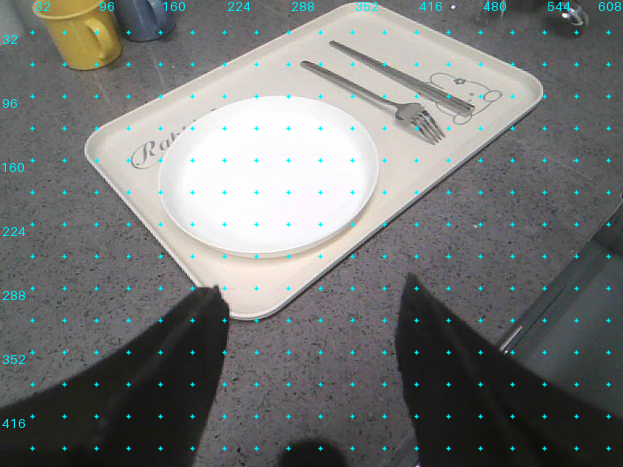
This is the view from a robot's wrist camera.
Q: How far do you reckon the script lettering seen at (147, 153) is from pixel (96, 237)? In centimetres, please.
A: 9.8 centimeters
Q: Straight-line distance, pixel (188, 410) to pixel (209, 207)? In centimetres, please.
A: 30.9 centimeters
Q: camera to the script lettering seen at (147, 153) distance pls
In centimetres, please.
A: 44.7 centimeters
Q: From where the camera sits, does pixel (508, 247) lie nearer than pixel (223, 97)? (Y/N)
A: Y
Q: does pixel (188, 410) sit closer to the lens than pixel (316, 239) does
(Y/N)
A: Y
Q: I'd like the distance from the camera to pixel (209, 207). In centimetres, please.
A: 39.4 centimeters
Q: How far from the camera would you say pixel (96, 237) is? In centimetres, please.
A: 38.8 centimeters
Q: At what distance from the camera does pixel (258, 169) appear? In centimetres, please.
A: 41.9 centimeters
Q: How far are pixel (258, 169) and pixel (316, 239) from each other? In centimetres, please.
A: 10.1 centimeters
